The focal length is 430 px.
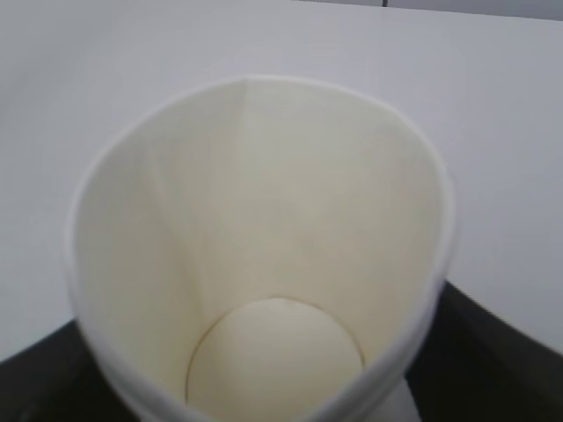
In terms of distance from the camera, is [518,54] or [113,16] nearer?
[518,54]

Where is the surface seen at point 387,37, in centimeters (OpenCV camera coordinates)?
(7.6, -11.5, 31.7)

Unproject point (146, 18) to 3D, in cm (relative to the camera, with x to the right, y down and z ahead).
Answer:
(-11.2, -14.5, 35.6)

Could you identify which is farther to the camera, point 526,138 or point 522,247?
point 526,138

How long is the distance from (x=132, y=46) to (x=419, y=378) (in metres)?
0.301

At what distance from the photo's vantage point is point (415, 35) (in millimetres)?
318

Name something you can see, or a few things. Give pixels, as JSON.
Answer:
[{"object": "cup", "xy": [265, 265]}]

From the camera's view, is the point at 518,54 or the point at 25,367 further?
the point at 518,54

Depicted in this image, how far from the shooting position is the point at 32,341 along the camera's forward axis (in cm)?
15.3

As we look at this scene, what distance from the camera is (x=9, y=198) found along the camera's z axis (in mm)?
207

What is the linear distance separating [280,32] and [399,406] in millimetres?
275

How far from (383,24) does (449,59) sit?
0.223 feet

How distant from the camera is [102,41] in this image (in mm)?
326

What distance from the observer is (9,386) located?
2.59 inches

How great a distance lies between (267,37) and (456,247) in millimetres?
218

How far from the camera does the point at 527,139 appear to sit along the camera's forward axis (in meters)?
0.227

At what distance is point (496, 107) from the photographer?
0.813ft

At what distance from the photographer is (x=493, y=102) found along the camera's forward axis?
0.252 metres
